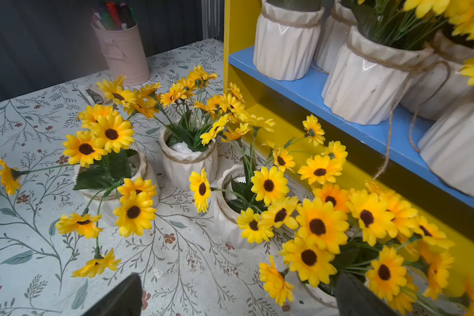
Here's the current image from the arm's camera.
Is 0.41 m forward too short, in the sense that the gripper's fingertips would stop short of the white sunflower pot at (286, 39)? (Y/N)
N.
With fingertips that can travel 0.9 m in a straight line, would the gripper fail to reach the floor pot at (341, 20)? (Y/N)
N.
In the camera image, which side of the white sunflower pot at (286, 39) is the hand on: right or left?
Left.
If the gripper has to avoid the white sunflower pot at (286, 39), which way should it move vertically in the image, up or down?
Down.
